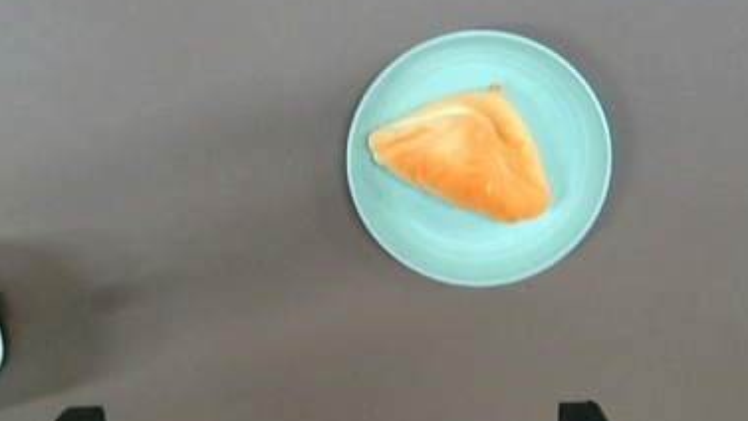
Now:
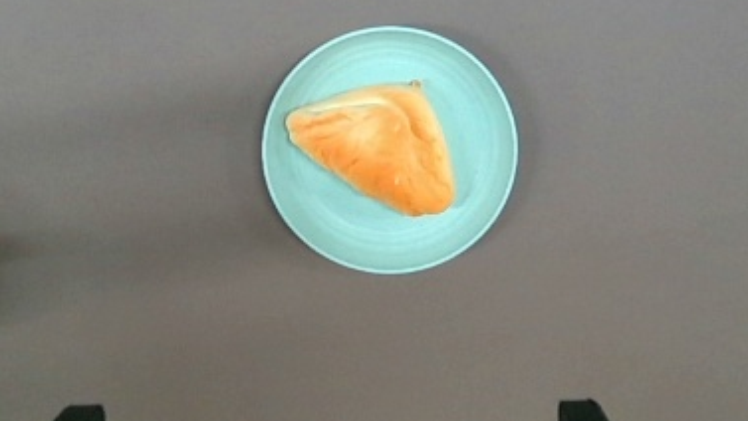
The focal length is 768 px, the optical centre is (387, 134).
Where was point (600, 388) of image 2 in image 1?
[726, 384]
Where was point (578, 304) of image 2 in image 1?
[694, 297]
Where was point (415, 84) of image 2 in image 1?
[495, 87]
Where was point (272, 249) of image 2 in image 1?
[369, 271]
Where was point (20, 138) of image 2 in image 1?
[111, 188]
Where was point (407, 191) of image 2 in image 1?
[500, 199]
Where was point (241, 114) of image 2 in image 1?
[322, 139]
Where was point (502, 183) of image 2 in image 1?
[599, 181]
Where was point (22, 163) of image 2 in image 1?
[116, 213]
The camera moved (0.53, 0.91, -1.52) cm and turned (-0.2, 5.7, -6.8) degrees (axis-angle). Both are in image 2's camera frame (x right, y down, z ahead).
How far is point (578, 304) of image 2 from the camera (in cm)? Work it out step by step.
Same point in image 1: (694, 297)
Lens distortion: small
Without the rotation = (694, 297) rotated by (0.2, -5.7, 6.8) degrees = (588, 319)
Shift in y = 319 - 304 = 15 px
Pixels from centre = 319 - 134 = 185 px
Depth = (focal length · move down - pixels from centre · move ahead) / shift = (768 · 0.91 - 185 · (-1.52)) / 15 = (698.88 - (-281.2)) / 15 = 980.08 / 15 = 65.3 cm
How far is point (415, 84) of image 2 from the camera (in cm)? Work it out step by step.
Same point in image 1: (495, 87)
Lens distortion: small
Without the rotation = (495, 87) rotated by (0.2, -5.7, 6.8) degrees = (423, 93)
Shift in y = 93 - 84 = 9 px, too small to triangulate
Estimated depth ≈ 59.6 cm
